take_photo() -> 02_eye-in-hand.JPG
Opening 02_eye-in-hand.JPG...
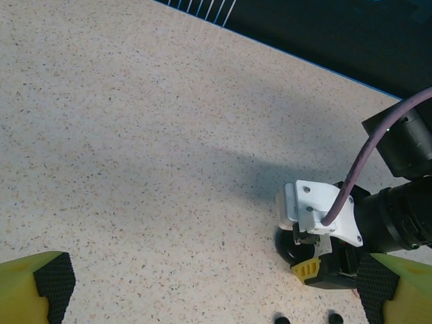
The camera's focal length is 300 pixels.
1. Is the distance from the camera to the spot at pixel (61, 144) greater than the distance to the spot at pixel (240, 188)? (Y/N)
N
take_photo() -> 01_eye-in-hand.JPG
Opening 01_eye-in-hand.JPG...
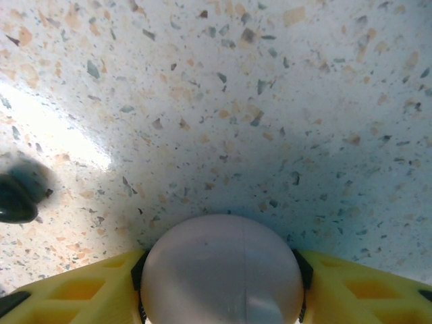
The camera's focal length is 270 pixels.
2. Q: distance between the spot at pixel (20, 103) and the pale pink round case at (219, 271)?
7.1 centimeters
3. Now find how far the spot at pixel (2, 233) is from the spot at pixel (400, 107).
13.0 centimeters
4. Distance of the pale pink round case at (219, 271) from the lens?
7.0 centimeters
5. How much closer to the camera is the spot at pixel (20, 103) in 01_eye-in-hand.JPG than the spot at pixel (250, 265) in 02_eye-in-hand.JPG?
28.3 centimeters
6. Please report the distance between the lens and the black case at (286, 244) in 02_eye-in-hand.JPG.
36.7 centimeters
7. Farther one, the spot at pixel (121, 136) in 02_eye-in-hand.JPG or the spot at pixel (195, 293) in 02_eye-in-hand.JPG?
The spot at pixel (121, 136) in 02_eye-in-hand.JPG
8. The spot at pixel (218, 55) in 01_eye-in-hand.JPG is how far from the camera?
6.6 centimeters
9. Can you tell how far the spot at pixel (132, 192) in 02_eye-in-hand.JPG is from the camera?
34.4 centimeters
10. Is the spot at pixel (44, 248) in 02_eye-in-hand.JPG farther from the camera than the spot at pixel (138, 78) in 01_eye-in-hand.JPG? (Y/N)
Y
